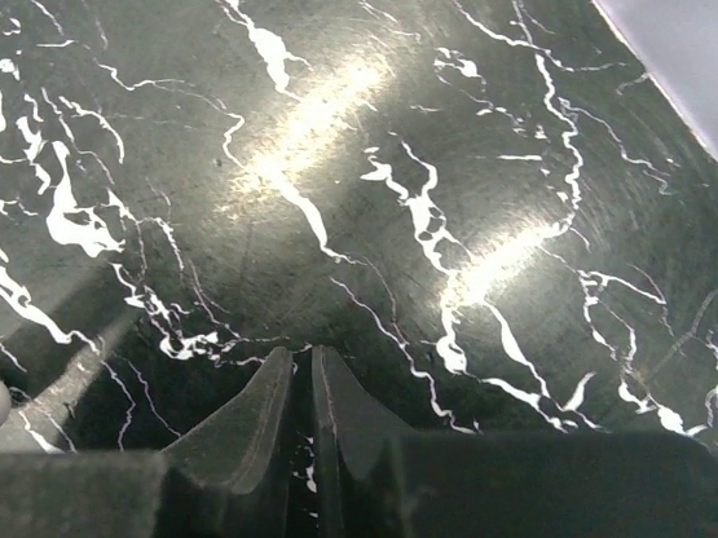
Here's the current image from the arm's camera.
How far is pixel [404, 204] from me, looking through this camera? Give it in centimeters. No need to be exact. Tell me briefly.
The camera sees pixel [404, 204] at a depth of 26 cm.
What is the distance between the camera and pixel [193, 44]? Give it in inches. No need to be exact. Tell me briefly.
The depth of pixel [193, 44] is 10 in.
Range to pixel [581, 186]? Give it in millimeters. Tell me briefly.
Measured from the camera, pixel [581, 186] is 257 mm away.
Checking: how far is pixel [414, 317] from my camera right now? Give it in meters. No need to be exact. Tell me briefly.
The range from the camera to pixel [414, 317] is 0.27 m.
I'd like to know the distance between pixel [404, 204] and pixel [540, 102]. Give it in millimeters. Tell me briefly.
The estimated distance from pixel [540, 102] to pixel [404, 204] is 71 mm.
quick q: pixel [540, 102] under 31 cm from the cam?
Yes
